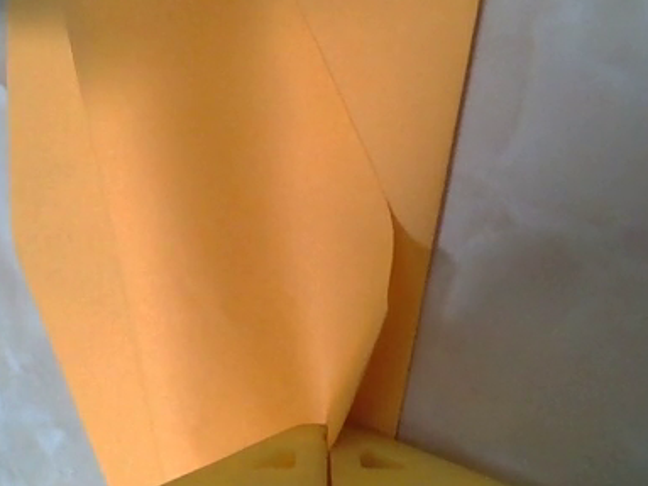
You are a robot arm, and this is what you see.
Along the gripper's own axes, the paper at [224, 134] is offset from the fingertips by 14 millimeters to the left, 43 millimeters up and 14 millimeters forward.
